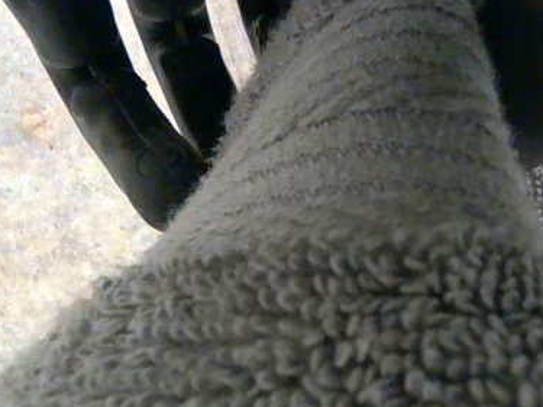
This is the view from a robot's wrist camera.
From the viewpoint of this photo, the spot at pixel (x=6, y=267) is 67.8 cm away.
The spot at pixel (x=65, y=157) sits 68.7 cm from the camera.
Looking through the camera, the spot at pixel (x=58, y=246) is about 68.8 cm away.
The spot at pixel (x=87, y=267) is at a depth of 69.5 cm.
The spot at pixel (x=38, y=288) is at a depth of 68.5 cm.
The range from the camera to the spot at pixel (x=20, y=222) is 67.9 cm.
